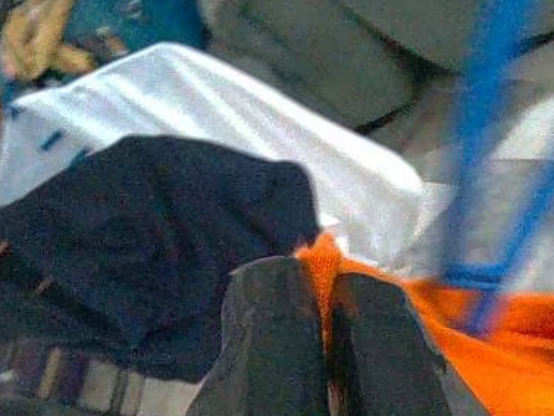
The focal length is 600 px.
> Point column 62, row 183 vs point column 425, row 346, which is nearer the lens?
Point column 425, row 346
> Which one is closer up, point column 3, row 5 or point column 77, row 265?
Point column 77, row 265
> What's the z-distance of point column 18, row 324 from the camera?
Around 0.724 m
